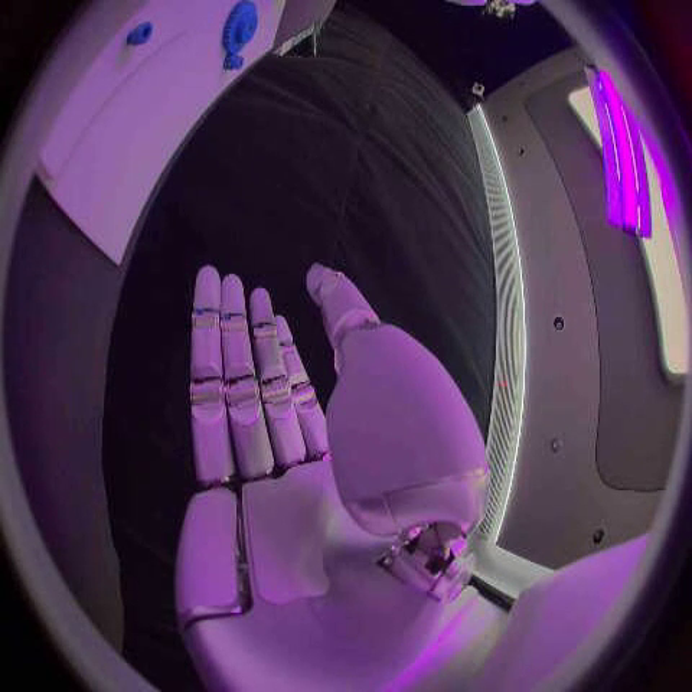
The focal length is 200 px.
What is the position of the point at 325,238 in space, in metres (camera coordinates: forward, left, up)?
(0.634, 0.058, 0.300)

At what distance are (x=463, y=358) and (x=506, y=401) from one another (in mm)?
699

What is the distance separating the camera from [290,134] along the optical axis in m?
0.560

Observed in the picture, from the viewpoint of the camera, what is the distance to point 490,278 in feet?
4.286

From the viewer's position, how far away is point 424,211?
0.904m

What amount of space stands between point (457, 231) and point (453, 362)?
70.9 centimetres

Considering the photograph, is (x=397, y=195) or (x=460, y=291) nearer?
(x=397, y=195)

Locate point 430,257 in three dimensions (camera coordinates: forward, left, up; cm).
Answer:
(90.0, -45.5, 36.7)

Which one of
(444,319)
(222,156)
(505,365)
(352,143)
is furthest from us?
(505,365)

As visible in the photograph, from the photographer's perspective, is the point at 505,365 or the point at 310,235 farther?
the point at 505,365

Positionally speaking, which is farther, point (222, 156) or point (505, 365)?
point (505, 365)

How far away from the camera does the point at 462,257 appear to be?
42.21 inches

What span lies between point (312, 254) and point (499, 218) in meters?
1.960

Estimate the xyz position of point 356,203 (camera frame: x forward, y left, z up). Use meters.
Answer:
(0.698, -0.060, 0.456)

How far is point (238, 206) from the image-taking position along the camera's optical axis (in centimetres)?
49.4

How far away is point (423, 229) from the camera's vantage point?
887mm

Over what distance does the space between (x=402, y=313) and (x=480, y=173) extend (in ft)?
6.505

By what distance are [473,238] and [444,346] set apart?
85.0 centimetres

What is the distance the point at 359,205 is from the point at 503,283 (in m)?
1.475

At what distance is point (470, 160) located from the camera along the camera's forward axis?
1.359 metres

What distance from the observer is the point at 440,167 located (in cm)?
103.5

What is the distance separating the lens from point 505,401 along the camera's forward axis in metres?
1.205

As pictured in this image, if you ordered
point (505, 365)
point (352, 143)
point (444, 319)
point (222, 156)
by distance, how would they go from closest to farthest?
point (222, 156) < point (352, 143) < point (444, 319) < point (505, 365)
